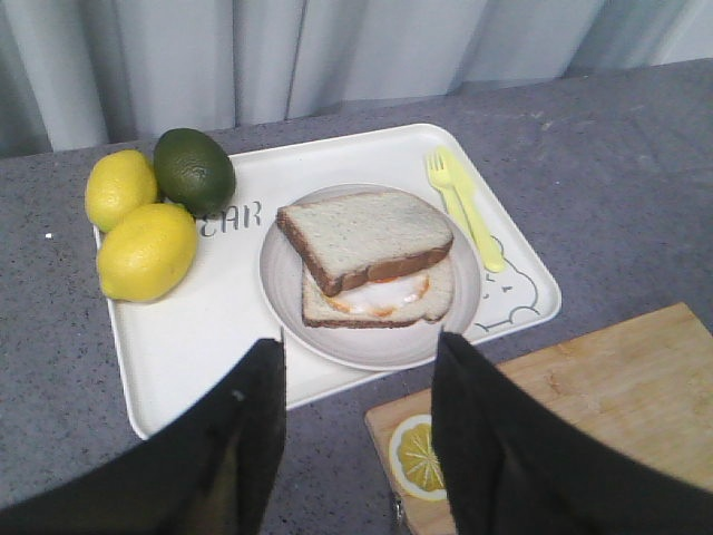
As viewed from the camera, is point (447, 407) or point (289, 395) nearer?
point (447, 407)

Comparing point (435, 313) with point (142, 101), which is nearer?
point (435, 313)

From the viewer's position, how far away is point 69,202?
48.8 centimetres

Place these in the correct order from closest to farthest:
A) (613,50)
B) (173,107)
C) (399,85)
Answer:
(173,107) → (399,85) → (613,50)

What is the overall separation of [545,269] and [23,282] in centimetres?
44.7

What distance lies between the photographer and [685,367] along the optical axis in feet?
1.58

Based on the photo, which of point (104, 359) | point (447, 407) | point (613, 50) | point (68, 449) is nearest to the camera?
point (447, 407)

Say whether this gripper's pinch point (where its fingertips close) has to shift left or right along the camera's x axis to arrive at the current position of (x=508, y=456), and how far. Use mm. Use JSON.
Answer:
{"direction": "right", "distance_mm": 20}

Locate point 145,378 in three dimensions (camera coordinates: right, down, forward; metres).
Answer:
(-0.156, 0.098, 0.406)

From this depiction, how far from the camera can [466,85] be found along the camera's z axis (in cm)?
71.0

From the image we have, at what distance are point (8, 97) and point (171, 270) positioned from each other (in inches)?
9.27

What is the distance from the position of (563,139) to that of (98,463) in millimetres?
590

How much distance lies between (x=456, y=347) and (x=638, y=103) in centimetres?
76.8

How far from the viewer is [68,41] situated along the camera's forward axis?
1.469 feet

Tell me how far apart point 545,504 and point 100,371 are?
410 millimetres

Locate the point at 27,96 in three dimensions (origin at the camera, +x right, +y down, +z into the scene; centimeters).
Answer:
(-29.1, -13.1, 49.0)

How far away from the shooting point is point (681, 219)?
62.5 cm

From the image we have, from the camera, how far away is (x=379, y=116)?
643mm

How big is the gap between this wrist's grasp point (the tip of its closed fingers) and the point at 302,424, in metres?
0.31

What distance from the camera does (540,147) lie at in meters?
0.66

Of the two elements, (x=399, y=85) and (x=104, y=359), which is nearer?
(x=104, y=359)

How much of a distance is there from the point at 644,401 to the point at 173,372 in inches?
14.75

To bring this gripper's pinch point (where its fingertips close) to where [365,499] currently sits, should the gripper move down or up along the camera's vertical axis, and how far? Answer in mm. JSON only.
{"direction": "down", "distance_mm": 143}

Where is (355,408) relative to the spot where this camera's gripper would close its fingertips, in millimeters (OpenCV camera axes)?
(-1, 92, 305)

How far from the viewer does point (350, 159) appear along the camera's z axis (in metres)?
0.58

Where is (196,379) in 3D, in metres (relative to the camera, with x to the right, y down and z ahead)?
(-0.120, 0.100, 0.412)

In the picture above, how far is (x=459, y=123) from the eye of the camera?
661 mm
